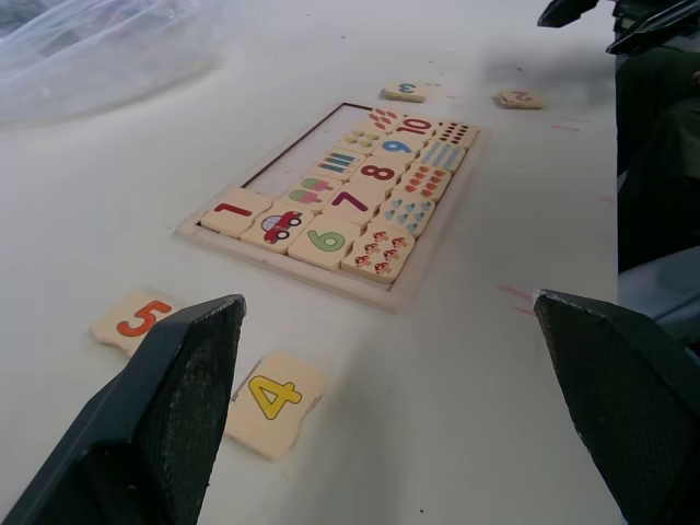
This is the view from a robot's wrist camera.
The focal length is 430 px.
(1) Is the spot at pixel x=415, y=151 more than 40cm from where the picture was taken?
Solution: No.
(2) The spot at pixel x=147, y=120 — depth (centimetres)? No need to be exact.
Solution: 34cm.
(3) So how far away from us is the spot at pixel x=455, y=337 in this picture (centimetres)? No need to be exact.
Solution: 19cm.
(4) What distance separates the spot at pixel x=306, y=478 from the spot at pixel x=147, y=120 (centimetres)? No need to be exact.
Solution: 30cm.
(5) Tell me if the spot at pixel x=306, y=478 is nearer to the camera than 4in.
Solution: No.
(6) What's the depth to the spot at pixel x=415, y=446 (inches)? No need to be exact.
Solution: 6in.
